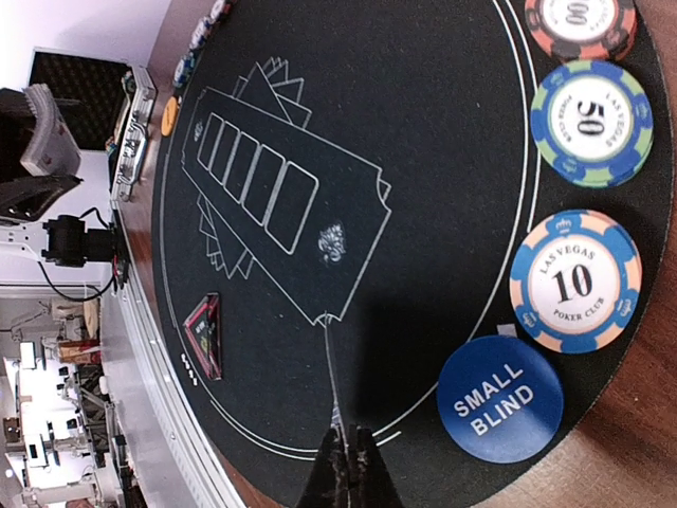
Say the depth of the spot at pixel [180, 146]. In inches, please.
~13.7 inches.

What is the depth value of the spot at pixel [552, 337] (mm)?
~90 millimetres.

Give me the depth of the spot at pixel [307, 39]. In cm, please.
~19.8 centimetres.

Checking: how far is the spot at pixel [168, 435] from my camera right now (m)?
~0.379 metres.

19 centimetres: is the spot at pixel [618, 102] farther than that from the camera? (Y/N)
N.

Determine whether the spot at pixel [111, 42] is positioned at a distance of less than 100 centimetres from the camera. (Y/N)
Y.

